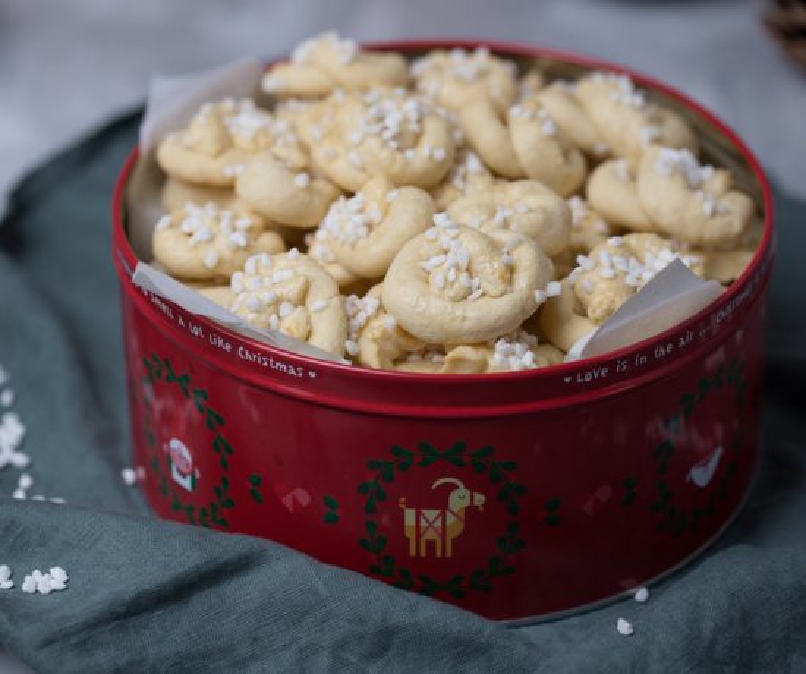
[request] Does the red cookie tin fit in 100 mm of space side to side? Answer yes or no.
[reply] no
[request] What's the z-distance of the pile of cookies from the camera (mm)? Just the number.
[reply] 672
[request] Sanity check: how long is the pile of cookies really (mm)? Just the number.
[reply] 183
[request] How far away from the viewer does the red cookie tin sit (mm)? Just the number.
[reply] 610
